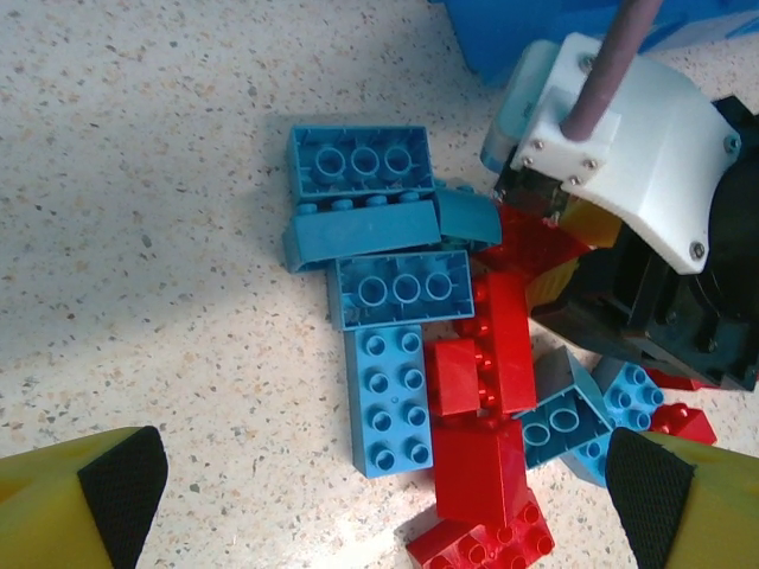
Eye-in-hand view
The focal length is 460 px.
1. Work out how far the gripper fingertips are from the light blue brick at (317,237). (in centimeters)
11.3 cm
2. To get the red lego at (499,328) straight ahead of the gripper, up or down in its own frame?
Down
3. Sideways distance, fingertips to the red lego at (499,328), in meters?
Right by 0.052 m
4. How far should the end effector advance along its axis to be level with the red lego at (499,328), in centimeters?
11.2 cm
